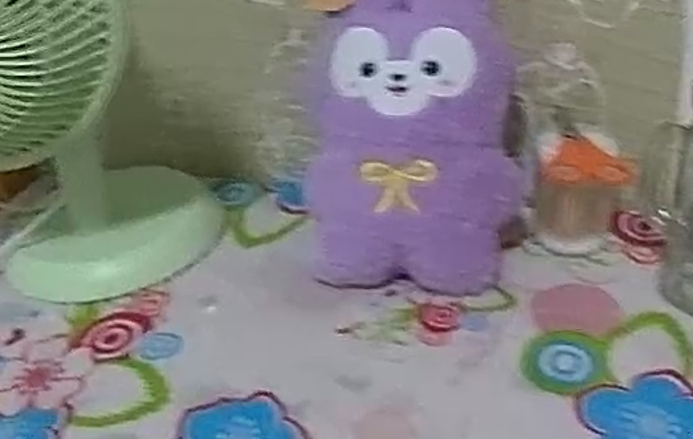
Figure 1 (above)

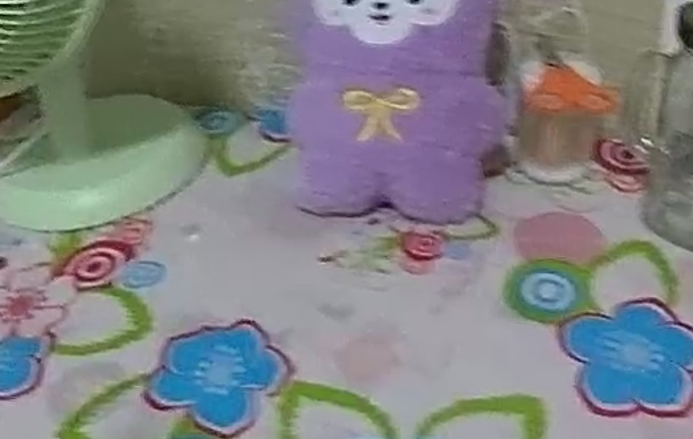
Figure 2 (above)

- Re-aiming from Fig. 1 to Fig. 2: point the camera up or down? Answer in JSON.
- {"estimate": "down"}
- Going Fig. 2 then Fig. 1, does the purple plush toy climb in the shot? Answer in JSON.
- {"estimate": "no"}
